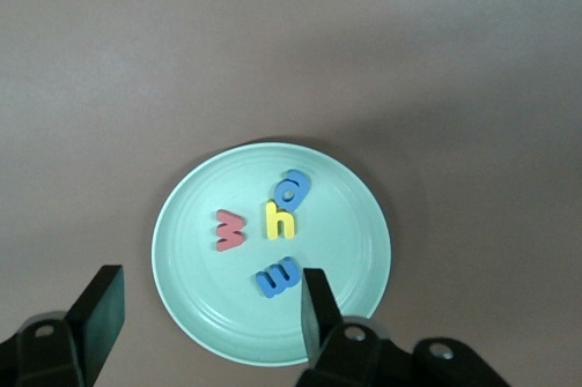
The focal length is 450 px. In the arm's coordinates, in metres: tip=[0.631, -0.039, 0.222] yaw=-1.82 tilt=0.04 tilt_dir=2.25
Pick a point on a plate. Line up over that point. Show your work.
Plate: pixel (215, 291)
Where the gripper would land: (235, 173)
Error right in the image ≈ -0.021 m
Error up in the image ≈ -0.109 m
Image right, in the arm's axes = (cos(yaw), sin(yaw)) = (cos(-1.82), sin(-1.82)) = (-0.247, -0.969)
Image up, in the arm's axes = (-sin(yaw), cos(yaw)) = (0.969, -0.247)
Move = error right × image right + error up × image up = -0.021 × (-0.247, -0.969) + (-0.109) × (0.969, -0.247) = (-0.100, 0.047) m
Target = tip + move = (0.631, -0.039) + (-0.100, 0.047) = (0.531, 0.008) m
Length of the move = √((-0.100)² + 0.047²) = 0.110 m
Lined up to begin with (within 0.02 m)? 0.110 ≥ 0.02, so no
